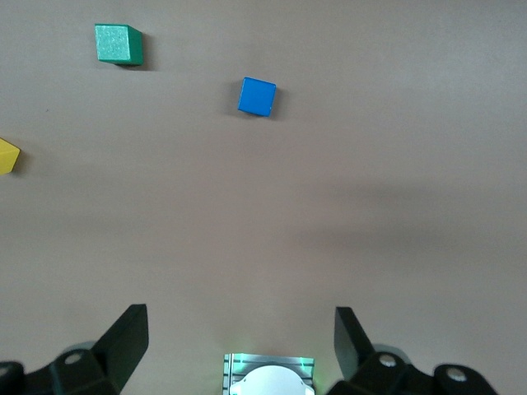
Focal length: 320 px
how far in front of the tool tip is the blue block near (257, 95), along the approach
(A) 0.074 m (B) 0.159 m (C) 0.340 m
Answer: (C)
Compute the x-y correction (tool frame, no approach) needed to point the gripper at the blue block near (257, 95).
(A) 0.001 m to the right / 0.179 m up (B) 0.001 m to the right / 0.179 m down
Answer: (A)
